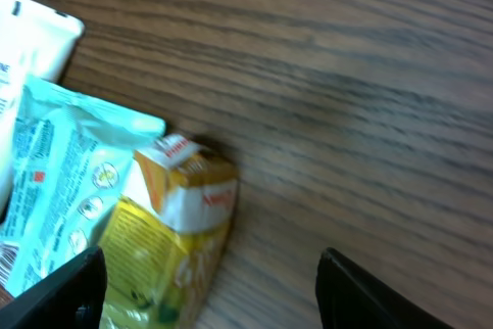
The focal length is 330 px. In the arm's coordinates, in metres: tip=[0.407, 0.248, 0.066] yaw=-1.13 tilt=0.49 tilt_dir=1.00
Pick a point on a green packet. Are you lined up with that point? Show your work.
Green packet: at (80, 134)
Where the gripper would land: (249, 211)
Gap right in the picture ≈ -0.080 m
Gap up in the picture ≈ 0.038 m
Picture right, in the arm's axes = (cos(yaw), sin(yaw)) = (cos(-1.13), sin(-1.13)) = (0.427, -0.904)
Picture up, in the arm's axes = (-sin(yaw), cos(yaw)) = (0.904, 0.427)
Move = gap right * picture right + gap up * picture up = -0.080 * (0.427, -0.904) + 0.038 * (0.904, 0.427) = (0.000, 0.089) m
Target = tip + move = (0.407, 0.248) + (0.000, 0.089) = (0.407, 0.337) m
Distance to move = sqrt(0.000^2 + 0.089^2) = 0.089 m
Lined up (within 0.02 m)? 0.089 >= 0.02, so no
